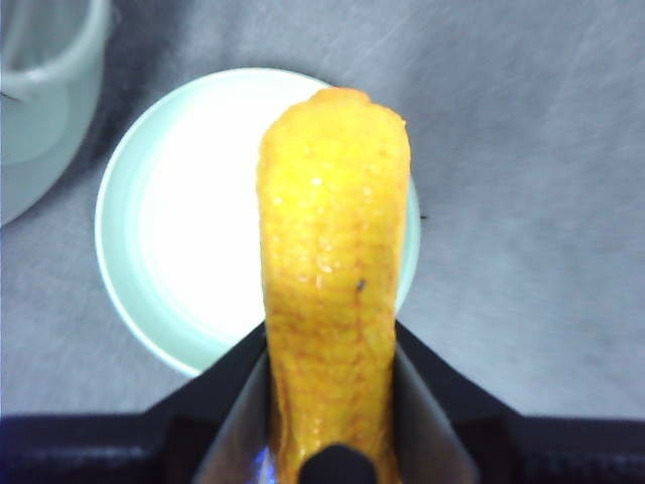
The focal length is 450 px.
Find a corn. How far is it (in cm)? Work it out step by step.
Location: (334, 252)
Edges: (263, 285), (396, 285)
Size in pixels = 396 - 263 = 133 px
True size ≈ 2.9 cm
Depth = focal length × true size / size in pixels = 450 × 2.9 / 133 = 9.8 cm
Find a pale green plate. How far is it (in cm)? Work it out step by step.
Location: (162, 252)
Edges: (154, 351), (231, 70)
Size in pixels = √((231 - 154)² + (351 - 70)²) = 291 px
True size ≈ 17.9 cm
Depth = focal length × true size / size in pixels = 450 × 17.9 / 291 = 27.7 cm
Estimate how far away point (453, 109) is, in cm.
33.1
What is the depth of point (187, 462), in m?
0.066
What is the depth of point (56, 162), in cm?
25.8
